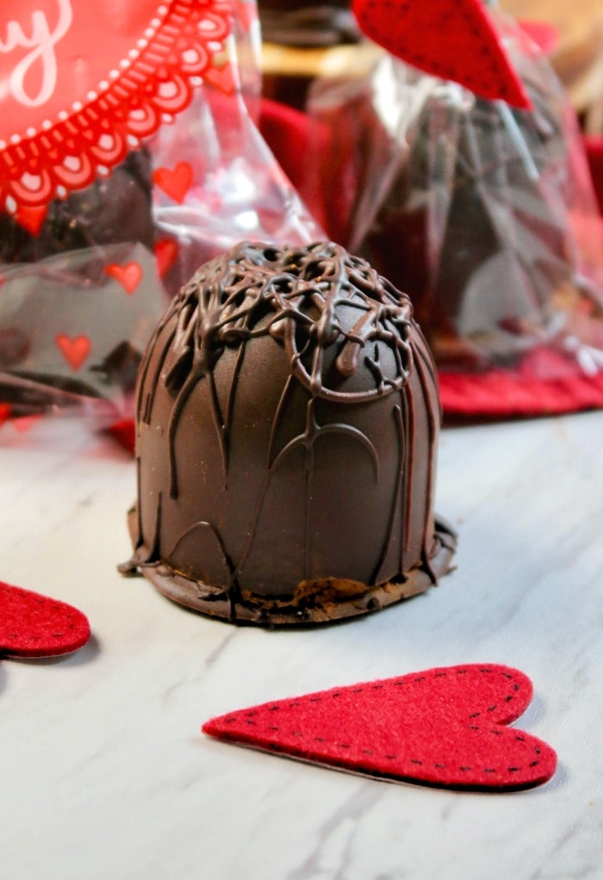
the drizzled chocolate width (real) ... 5.3 cm
